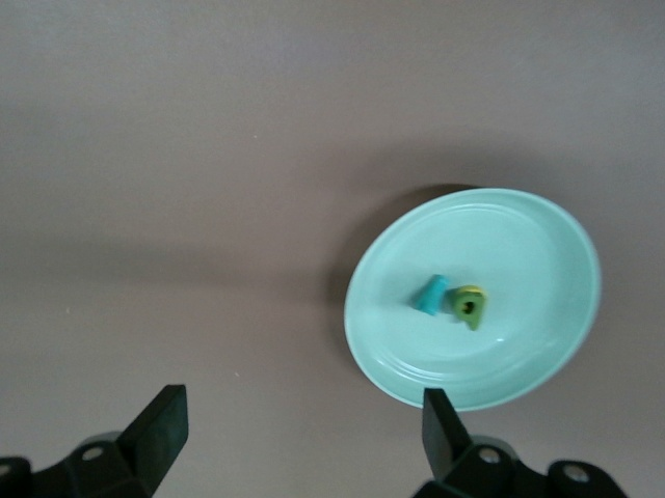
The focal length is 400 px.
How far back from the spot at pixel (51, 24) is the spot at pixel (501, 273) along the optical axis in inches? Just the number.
2.9
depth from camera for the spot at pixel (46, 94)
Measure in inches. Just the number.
10.5
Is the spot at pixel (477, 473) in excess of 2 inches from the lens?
yes
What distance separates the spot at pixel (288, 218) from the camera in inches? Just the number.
12.0
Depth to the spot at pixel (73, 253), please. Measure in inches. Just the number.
12.1
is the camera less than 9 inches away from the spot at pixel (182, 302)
no
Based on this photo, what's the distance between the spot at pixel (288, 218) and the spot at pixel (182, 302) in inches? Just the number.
4.5
